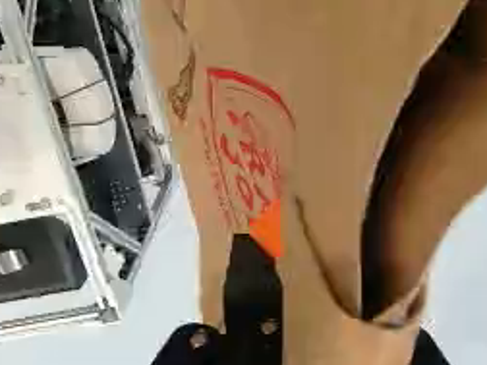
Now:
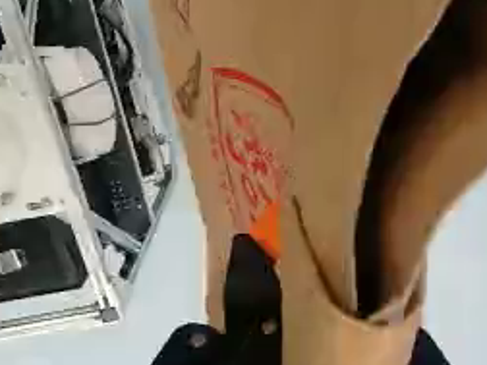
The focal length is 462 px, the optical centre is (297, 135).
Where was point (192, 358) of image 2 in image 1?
on the gripper
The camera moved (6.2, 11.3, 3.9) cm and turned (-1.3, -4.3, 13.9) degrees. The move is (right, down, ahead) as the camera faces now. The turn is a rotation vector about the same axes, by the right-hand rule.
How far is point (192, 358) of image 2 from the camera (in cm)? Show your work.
Same point in image 1: it moves with the camera, so can't triangulate
Estimated depth ≈ 11.9 cm
